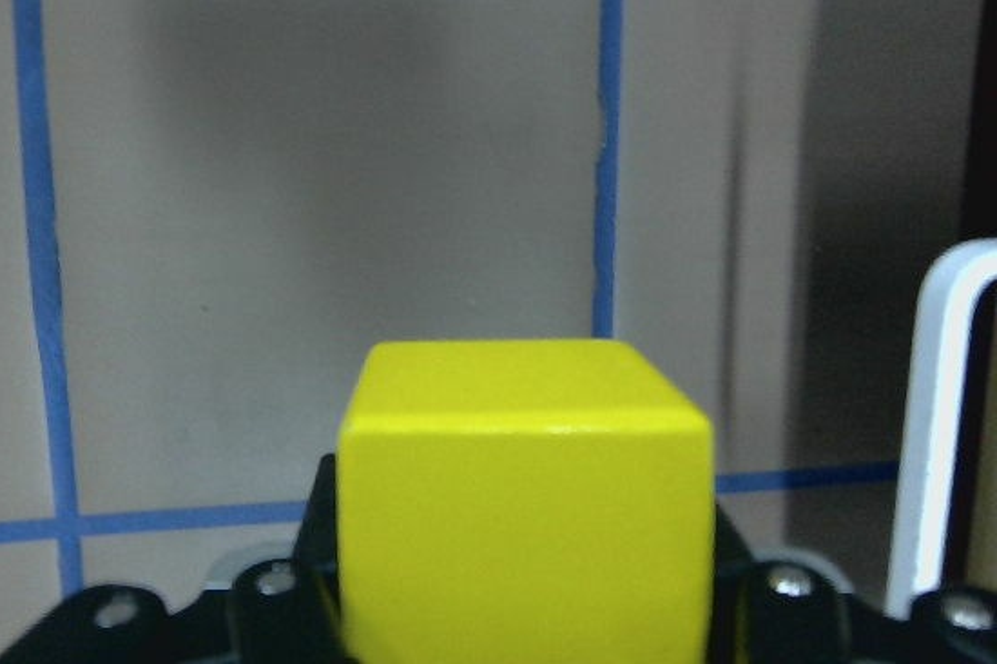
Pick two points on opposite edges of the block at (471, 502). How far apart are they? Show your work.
True span ~ 5.2 cm
Edge pixels: (338, 502), (713, 502)
Span in pixels = 713 - 338 = 375 px
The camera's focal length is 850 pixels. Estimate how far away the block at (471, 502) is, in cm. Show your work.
Distance = focal length * true span / span in pixels = 850 * 5.2 / 375 = 11.8 cm
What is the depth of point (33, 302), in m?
0.356
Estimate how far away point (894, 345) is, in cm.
40.6
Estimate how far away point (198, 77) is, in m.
0.349
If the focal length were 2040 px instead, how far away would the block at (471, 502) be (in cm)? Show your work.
Distance = focal length * true span / span in pixels = 2040 * 5.2 / 375 = 28.3 cm
